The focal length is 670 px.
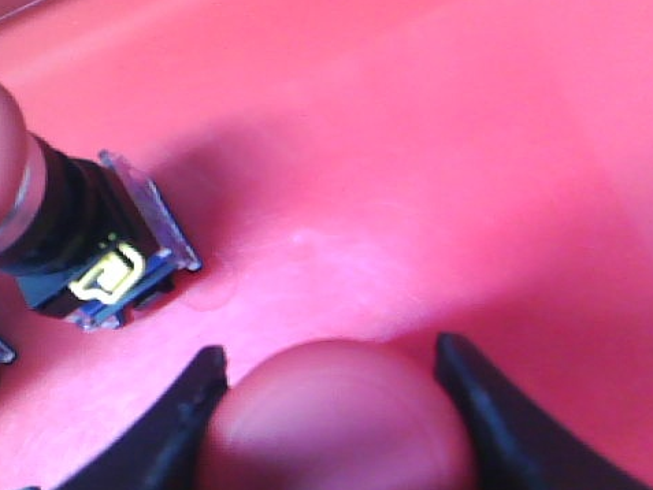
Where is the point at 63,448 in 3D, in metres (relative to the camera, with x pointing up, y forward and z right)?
(-0.052, 0.179, -0.068)

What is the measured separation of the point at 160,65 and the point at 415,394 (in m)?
0.14

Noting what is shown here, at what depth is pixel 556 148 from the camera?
0.552 feet

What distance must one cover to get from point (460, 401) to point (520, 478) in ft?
0.07

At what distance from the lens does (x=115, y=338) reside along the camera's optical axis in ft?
0.60

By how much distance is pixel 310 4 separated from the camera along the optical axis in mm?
190

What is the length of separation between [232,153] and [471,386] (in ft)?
0.37

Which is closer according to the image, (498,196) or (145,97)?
(498,196)

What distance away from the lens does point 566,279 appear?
0.16 m

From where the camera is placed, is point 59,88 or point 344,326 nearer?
point 344,326

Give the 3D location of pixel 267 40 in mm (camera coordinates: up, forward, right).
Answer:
(59, 191, -17)

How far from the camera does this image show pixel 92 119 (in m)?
0.20

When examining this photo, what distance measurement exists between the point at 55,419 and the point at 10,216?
85 mm

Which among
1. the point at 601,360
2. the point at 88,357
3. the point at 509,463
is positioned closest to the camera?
the point at 509,463

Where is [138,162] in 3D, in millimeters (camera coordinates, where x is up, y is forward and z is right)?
(24, 191, -53)

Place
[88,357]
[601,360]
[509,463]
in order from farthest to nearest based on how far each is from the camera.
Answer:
[88,357], [601,360], [509,463]

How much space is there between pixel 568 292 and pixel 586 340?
1.1 centimetres

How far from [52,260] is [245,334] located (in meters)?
0.06

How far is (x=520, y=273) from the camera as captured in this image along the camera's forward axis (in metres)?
0.16

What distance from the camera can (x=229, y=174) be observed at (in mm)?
185

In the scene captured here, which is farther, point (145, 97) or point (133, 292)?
point (145, 97)

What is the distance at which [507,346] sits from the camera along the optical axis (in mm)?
161

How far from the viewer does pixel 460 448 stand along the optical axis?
86mm
